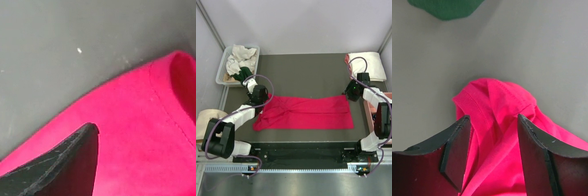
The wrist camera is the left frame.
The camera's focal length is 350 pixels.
[request] Checking: how far is the red shirt at (144, 115) from my camera right now?
A: 8.9 cm
B: 12.9 cm
C: 18.7 cm
D: 27.1 cm
[reply] C
[request] Tell me: pixel (4, 63) or pixel (46, 19), which is nearer the camera?
A: pixel (46, 19)
B: pixel (4, 63)
[reply] A
[request] How far is pixel (106, 145) from where the picture was taken?
A: 39.4 cm
B: 21.3 cm
[reply] B
[request] Is pixel (101, 98) set back farther from the camera than pixel (48, 168)?
A: Yes
B: No
[reply] A
[request] In this image, is pixel (69, 104) over 9.2 cm away from the camera?
A: Yes
B: No
[reply] A
[request] Need depth of pixel (81, 107) from the camera.
A: 21.5 cm
B: 10.6 cm
C: 5.3 cm
D: 2.6 cm
[reply] A
[request] Checking: how far is pixel (69, 104) from the red shirt at (144, 115)?
A: 17.7 cm
B: 5.7 cm
C: 10.1 cm
D: 3.3 cm
[reply] B
